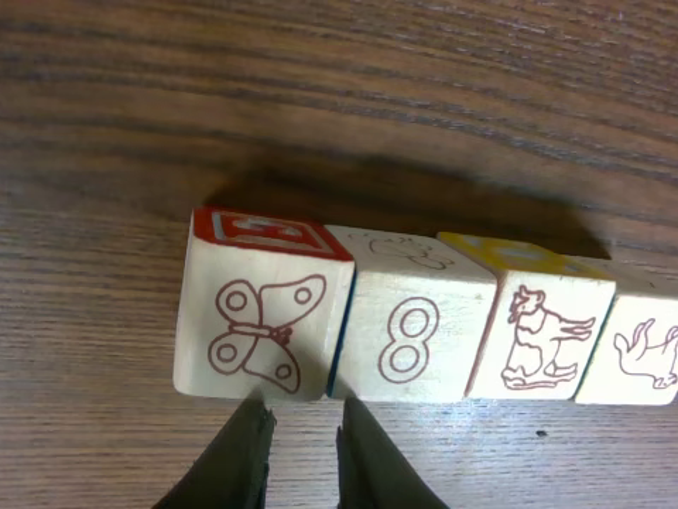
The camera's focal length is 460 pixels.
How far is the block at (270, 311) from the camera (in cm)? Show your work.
True span ≈ 2.9 cm
Endpoints: (181, 298), (340, 322)
Apparent span = √((340 − 181)² + (322 − 298)²) = 161 px
Depth = focal length × true span ÷ apparent span = 460 × 2.9 ÷ 161 = 8.3 cm
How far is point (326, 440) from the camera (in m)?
0.132
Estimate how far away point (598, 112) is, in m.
0.118
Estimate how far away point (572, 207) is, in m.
0.125
